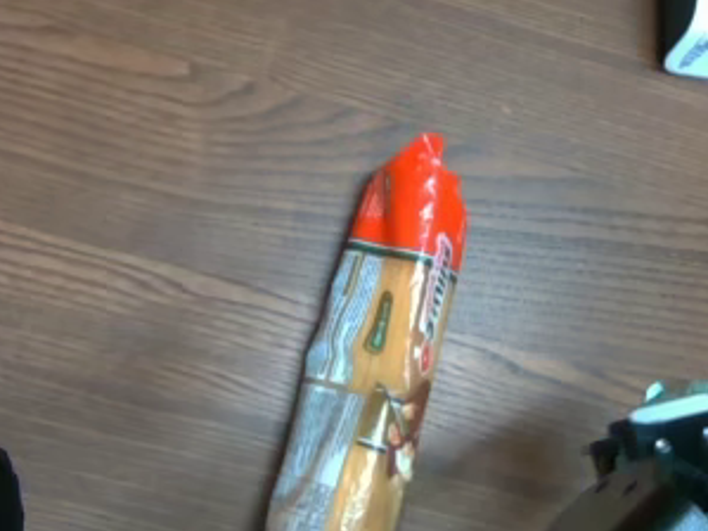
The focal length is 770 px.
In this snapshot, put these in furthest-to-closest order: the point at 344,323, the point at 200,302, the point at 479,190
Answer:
the point at 479,190
the point at 200,302
the point at 344,323

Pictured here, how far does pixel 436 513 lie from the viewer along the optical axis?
44.3 centimetres

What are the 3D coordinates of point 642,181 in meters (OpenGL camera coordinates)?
(0.191, 0.055, -0.493)

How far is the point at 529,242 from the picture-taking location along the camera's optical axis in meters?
0.476

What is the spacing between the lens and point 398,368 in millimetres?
402

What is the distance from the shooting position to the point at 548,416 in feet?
1.507

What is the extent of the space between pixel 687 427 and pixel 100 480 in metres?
0.299

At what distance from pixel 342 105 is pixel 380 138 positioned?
3.1cm

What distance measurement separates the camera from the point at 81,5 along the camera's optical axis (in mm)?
468

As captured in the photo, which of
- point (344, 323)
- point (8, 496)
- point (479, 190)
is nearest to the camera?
point (8, 496)

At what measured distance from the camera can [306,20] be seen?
0.483 meters

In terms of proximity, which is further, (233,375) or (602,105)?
(602,105)

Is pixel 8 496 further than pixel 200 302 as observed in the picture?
No

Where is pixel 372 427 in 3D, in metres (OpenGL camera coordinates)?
(0.010, -0.082, -0.395)

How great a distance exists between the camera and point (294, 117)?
472 millimetres

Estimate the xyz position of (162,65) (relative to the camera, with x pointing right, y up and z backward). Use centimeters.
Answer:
(-11.5, 12.1, -46.8)

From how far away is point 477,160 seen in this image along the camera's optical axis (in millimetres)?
481

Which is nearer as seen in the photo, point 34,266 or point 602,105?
point 34,266

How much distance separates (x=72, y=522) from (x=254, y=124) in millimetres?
241

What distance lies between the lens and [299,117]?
0.472 meters

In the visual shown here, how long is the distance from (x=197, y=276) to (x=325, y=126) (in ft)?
0.388

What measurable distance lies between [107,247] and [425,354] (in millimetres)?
189

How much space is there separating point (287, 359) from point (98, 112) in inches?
7.16
